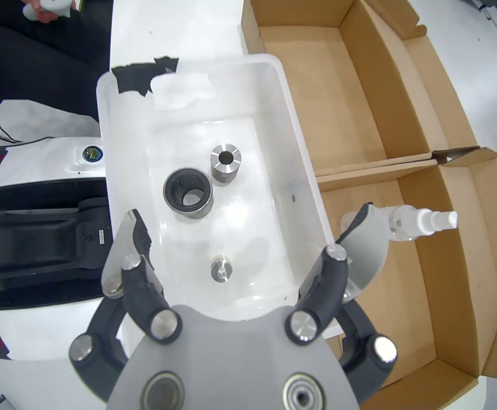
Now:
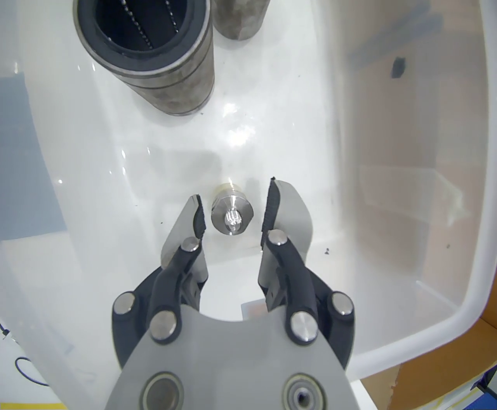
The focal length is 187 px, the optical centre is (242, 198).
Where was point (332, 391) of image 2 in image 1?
on the gripper
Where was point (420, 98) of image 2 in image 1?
[301, 212]
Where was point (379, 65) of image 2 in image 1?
[288, 196]
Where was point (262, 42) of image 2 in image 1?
[237, 182]
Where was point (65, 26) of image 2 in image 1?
[140, 177]
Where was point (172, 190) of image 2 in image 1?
[187, 260]
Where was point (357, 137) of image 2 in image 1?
[289, 227]
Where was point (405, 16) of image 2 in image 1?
[290, 179]
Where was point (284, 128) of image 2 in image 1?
[251, 223]
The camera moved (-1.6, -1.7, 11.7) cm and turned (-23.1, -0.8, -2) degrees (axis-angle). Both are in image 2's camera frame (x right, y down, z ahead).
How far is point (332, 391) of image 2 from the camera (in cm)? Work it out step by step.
Same point in image 1: it moves with the camera, so can't triangulate
Estimated depth ≈ 4.3 cm
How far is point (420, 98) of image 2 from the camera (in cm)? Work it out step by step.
Same point in image 1: (301, 212)
Lens distortion: too large to triangulate
Estimated depth ≈ 8.2 cm
